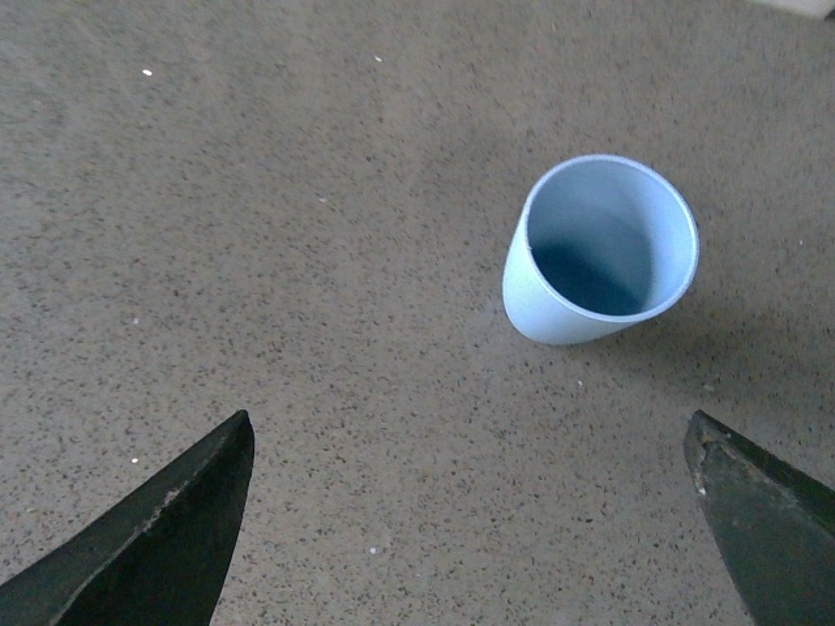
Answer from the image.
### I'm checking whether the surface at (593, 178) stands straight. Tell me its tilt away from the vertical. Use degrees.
5°

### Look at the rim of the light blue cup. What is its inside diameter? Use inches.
2.9 inches

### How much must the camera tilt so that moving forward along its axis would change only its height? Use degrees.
18°

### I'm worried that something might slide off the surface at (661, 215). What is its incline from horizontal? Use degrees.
87°

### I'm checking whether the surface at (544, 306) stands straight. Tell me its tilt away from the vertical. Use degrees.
7°

